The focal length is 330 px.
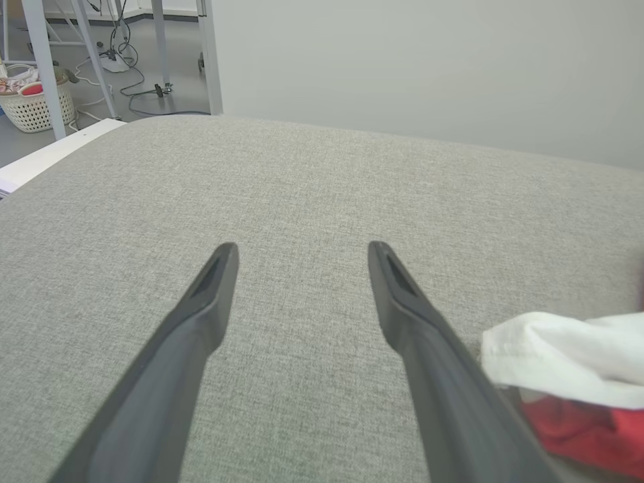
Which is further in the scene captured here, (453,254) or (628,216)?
(628,216)

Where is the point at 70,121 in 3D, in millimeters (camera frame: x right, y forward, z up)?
(-912, 1078, 439)

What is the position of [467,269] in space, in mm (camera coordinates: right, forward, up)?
(90, 213, -17)

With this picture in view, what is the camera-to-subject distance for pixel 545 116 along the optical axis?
537 millimetres

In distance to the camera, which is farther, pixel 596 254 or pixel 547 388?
pixel 596 254

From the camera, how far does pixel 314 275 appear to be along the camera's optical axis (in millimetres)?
199

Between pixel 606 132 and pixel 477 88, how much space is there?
8.36 inches

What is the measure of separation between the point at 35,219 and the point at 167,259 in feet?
0.41

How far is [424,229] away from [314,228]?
77 millimetres

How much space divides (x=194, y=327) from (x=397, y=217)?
0.20 metres

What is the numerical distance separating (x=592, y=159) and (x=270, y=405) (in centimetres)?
66.0

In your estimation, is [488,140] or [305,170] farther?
[488,140]

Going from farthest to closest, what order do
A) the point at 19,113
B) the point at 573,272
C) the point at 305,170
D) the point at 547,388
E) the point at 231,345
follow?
1. the point at 19,113
2. the point at 305,170
3. the point at 573,272
4. the point at 231,345
5. the point at 547,388

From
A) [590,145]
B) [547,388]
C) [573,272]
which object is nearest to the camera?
[547,388]

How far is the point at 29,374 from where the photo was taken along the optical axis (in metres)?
0.14

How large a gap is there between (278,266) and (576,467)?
0.539 feet

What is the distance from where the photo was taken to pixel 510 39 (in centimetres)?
47.7

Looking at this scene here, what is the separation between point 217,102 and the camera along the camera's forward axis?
635mm

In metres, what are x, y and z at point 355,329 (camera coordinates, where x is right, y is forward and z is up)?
(0.017, 0.177, -0.046)

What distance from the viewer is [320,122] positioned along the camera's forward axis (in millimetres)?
617

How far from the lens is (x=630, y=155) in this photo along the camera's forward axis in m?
0.55

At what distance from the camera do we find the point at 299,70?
1.844ft

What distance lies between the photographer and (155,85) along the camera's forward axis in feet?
4.36
